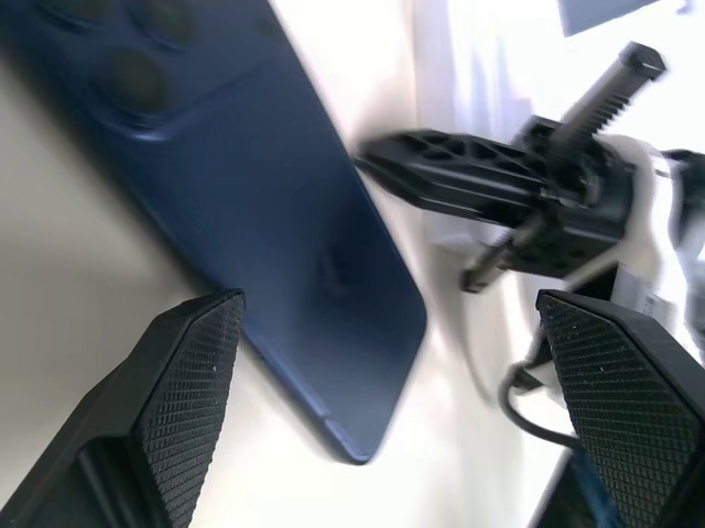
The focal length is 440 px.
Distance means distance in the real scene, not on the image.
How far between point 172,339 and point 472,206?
12.2cm

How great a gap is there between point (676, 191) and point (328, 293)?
0.136 meters

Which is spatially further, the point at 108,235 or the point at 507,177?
the point at 507,177

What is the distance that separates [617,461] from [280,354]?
0.252ft

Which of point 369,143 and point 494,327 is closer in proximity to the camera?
point 369,143

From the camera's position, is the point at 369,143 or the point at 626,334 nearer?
the point at 626,334

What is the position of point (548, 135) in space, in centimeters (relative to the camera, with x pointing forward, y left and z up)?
(17.3, -7.7, 5.3)

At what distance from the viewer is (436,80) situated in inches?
8.38

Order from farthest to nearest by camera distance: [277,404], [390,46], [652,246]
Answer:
[390,46], [652,246], [277,404]

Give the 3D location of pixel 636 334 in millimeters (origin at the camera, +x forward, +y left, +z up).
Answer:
(71, -46, -11)

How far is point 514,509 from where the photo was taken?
26.8cm

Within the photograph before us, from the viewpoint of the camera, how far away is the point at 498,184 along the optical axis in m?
0.156

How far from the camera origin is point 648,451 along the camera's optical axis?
0.066 m

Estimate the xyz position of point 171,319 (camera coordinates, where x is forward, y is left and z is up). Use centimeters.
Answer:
(7.6, 3.1, -0.9)

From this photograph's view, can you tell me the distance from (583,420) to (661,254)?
99 mm

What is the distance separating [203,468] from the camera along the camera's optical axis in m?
0.077

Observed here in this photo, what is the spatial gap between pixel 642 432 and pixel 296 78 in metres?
0.117

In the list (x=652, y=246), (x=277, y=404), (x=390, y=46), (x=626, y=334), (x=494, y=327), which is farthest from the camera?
(x=494, y=327)

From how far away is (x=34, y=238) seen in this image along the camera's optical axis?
0.266ft

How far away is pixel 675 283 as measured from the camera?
15.3cm

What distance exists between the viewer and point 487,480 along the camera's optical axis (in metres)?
0.241

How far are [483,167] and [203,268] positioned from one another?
10.5 centimetres

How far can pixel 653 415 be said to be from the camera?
0.064m
